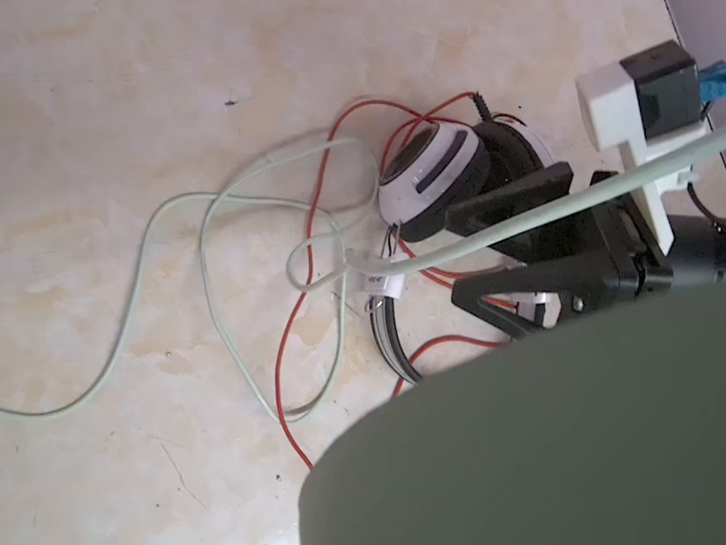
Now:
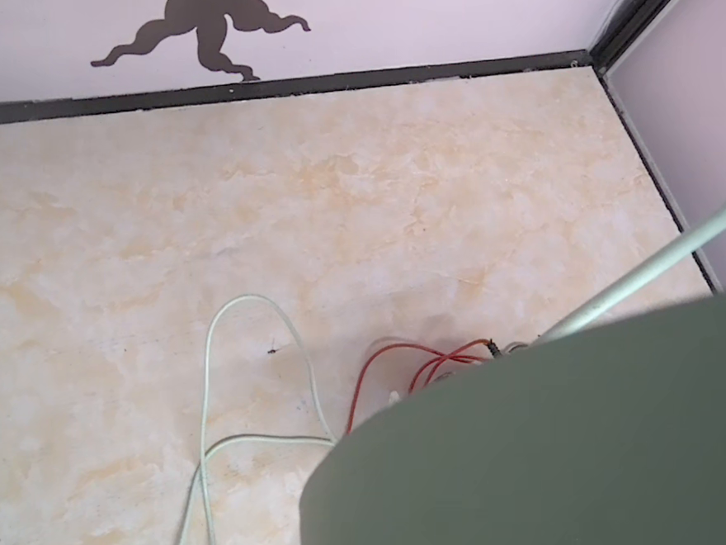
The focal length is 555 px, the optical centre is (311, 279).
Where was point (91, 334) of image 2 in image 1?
[6, 68]
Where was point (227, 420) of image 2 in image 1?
[180, 176]
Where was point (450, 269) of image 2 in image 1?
[429, 27]
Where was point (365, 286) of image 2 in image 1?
[336, 38]
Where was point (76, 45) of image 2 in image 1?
out of view
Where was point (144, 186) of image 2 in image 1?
out of view
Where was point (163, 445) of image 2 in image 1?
[106, 199]
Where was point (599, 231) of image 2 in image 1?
[587, 0]
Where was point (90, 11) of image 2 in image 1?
out of view
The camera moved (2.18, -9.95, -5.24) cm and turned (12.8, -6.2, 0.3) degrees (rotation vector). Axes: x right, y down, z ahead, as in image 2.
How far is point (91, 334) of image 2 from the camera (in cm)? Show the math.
Match in image 1: (6, 68)
Lens distortion: small, but non-square pixels can throw off triangulation
Depth ≈ 52.7 cm
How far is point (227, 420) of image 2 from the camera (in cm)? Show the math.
Match in image 1: (180, 176)
Lens distortion: small, but non-square pixels can throw off triangulation
Depth ≈ 52.3 cm
